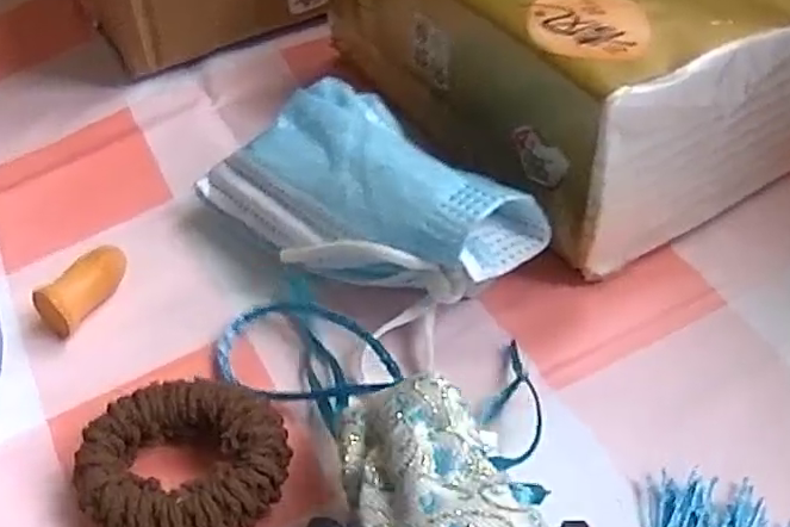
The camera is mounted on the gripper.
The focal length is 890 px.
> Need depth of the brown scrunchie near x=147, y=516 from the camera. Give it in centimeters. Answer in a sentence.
In camera coordinates, the brown scrunchie near x=147, y=516 has a depth of 17.1 cm.
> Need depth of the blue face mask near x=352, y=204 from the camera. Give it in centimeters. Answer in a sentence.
In camera coordinates, the blue face mask near x=352, y=204 has a depth of 20.3 cm.
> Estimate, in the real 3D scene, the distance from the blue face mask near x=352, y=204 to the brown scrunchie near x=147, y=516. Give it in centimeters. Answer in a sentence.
As the crow flies, the blue face mask near x=352, y=204 to the brown scrunchie near x=147, y=516 is 8.4 cm.
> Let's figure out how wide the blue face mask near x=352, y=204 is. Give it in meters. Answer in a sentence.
The true width of the blue face mask near x=352, y=204 is 0.037 m.
